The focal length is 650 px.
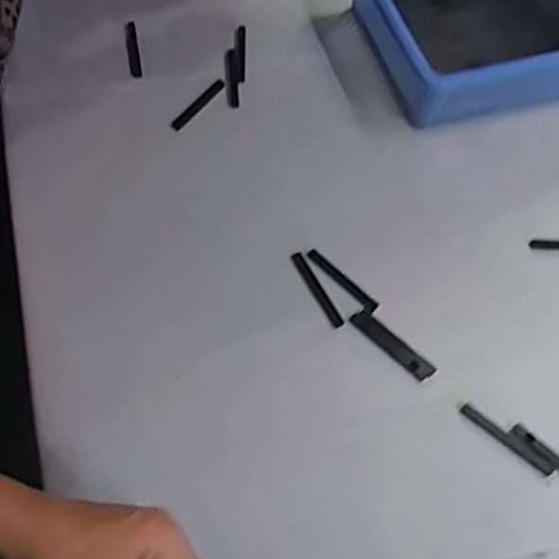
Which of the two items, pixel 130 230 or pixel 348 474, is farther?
pixel 130 230

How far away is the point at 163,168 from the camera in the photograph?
63.4 centimetres

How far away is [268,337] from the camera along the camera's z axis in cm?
55.6

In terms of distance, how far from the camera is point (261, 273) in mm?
585

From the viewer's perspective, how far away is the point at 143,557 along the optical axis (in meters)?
0.357

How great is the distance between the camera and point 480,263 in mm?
608

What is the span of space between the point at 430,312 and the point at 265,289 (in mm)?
143

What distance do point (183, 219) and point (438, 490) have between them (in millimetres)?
311

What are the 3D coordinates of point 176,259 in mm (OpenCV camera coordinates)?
(-95, -19, 589)

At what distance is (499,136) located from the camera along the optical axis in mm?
663

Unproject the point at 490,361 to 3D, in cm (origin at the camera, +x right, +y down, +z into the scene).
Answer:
(17.2, 6.6, 57.5)

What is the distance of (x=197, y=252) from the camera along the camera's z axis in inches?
23.37

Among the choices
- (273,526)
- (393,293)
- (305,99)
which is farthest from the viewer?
(305,99)

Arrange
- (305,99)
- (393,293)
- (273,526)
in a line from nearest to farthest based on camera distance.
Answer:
(273,526)
(393,293)
(305,99)

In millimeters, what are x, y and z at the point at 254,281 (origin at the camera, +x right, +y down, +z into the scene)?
(-24, 0, 581)

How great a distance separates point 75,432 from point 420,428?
274mm

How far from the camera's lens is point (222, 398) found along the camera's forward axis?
1.757ft

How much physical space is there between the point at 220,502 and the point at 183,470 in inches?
1.44

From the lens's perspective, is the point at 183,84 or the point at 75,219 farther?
the point at 183,84

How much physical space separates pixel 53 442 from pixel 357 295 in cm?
27.9

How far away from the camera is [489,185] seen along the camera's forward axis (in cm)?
64.0

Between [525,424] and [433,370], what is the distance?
7.8 centimetres
